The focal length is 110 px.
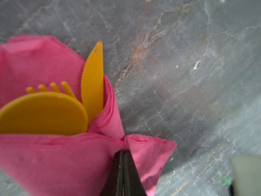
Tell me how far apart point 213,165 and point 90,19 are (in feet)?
0.72

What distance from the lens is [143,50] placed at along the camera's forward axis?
0.08 m

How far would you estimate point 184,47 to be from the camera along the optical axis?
0.09m

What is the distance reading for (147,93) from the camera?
0.09m

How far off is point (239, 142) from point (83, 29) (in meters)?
0.23

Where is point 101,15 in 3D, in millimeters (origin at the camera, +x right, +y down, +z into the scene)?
(-17, -45, 61)

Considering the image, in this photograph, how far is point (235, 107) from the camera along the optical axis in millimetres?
139

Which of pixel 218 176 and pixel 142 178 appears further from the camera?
pixel 218 176

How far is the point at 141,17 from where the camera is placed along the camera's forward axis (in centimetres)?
6.9

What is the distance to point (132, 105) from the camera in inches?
3.44

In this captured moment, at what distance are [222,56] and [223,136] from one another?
0.327 feet

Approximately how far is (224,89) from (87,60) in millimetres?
137

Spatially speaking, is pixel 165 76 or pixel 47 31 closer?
pixel 47 31

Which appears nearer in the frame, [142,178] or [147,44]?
[147,44]

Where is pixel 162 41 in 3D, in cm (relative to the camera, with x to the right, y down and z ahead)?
(2.3, -3.8, 8.0)

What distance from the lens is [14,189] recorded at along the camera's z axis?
0.07m

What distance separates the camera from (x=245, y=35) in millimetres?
107
